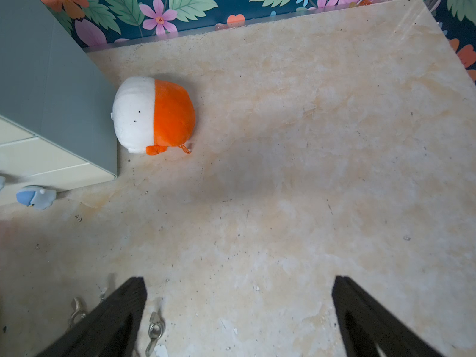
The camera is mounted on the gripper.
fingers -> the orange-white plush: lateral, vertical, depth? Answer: left 8.8 cm / up 4.8 cm / forward 16.8 cm
